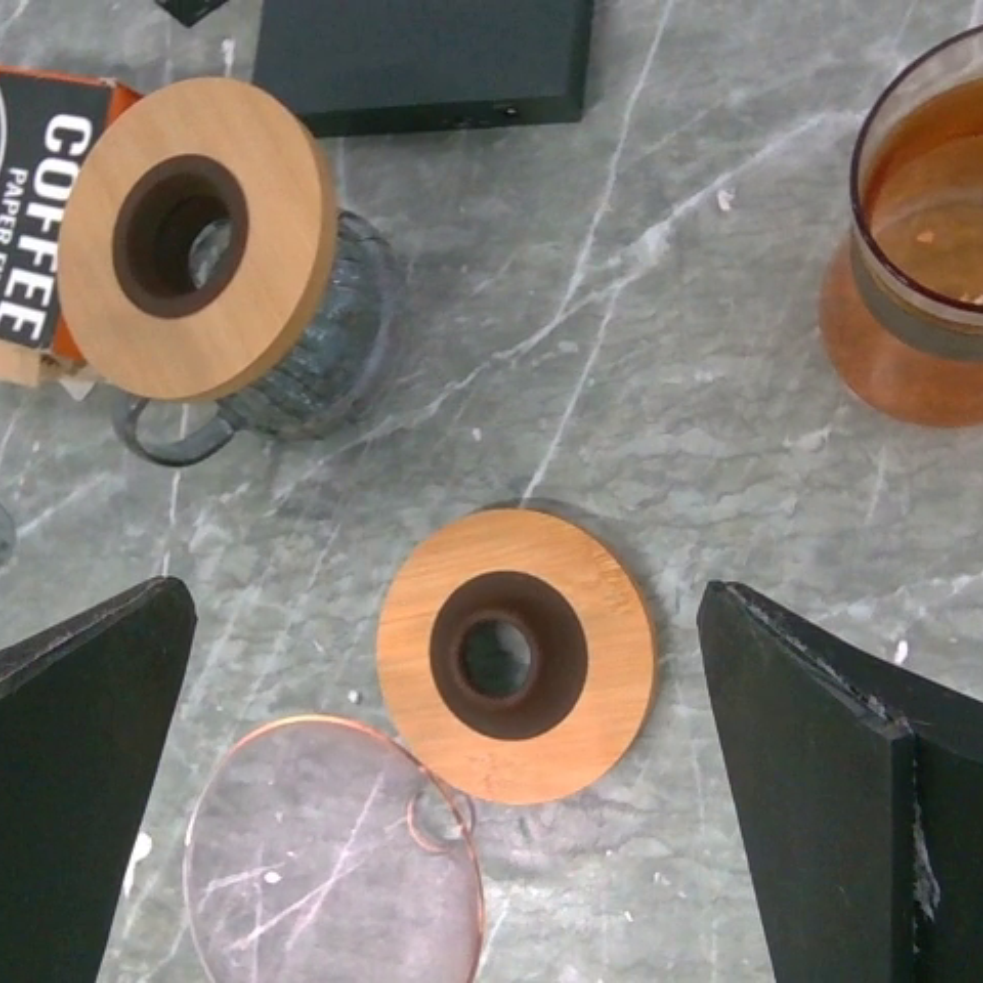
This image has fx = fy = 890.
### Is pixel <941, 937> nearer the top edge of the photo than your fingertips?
No.

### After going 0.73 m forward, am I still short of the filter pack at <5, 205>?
no

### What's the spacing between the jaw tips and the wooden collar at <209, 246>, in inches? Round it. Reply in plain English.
The gap between the jaw tips and the wooden collar at <209, 246> is about 9 in.

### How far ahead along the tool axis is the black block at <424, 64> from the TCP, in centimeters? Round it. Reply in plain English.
The approach-axis offset between the TCP and the black block at <424, 64> is 31 cm.

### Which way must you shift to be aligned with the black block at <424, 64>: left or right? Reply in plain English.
The side of the gripper that the black block at <424, 64> is on is the left.

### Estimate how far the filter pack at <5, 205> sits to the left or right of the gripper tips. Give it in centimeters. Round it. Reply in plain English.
The lateral move that lines the hand up with the filter pack at <5, 205> is 23 cm to the left.

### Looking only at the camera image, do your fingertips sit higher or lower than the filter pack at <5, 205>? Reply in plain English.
In the camera image, the fingertips appear lower than the filter pack at <5, 205>.

